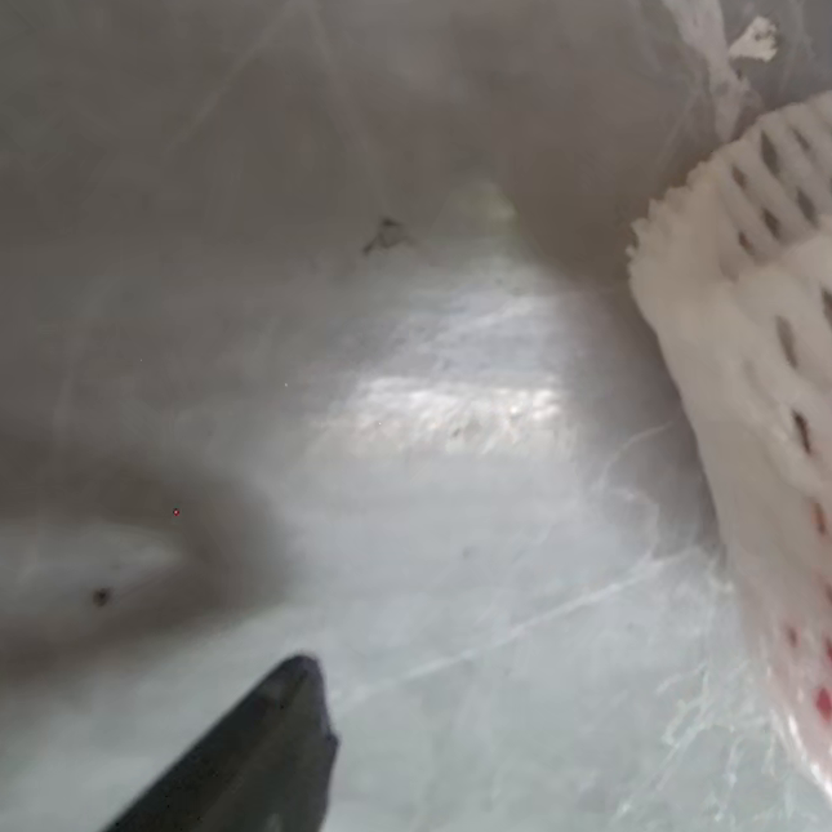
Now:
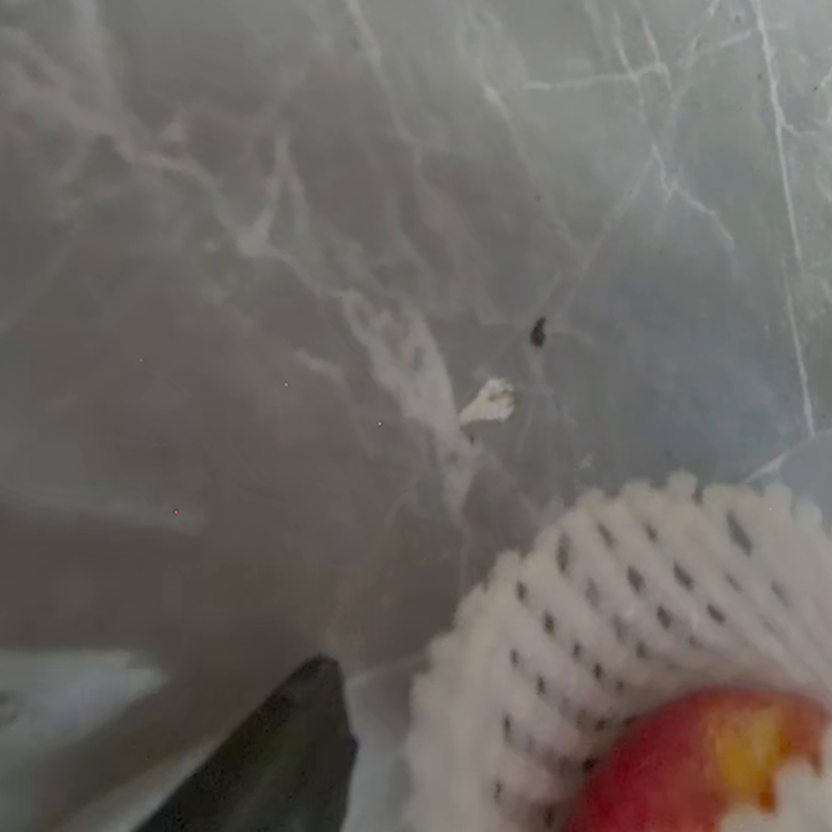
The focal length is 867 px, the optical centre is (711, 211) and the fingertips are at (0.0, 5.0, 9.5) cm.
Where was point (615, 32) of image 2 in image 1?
out of view
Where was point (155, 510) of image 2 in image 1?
[493, 82]
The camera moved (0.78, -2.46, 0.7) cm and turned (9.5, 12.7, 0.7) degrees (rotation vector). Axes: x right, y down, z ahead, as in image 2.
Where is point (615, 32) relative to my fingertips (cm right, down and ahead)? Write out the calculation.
Match in image 1: out of view, so can't triangulate
Depth ≈ 11.4 cm
Right of the camera ≈ -1.3 cm
Down from the camera ≈ -2.2 cm
From the fingertips = (right, down, depth) − fingertips = (-1.3, -2.2, 11.4) − (0.0, 5.0, 9.5) = (-1.3, -7.2, 1.9) cm
Between the fingers? no
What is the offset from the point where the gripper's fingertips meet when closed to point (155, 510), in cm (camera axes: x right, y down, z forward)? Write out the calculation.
Match in image 1: (493, 82)
Lens distortion: small, but non-square pixels can throw off triangulation
Depth ≈ 8.5 cm
Right of the camera ≈ -5.4 cm
Down from the camera ≈ 2.7 cm
From the fingertips = (right, down, depth) − fingertips = (-5.4, 2.7, 8.5) − (0.0, 5.0, 9.5) = (-5.4, -2.3, -1.0) cm
Between the fingers? no
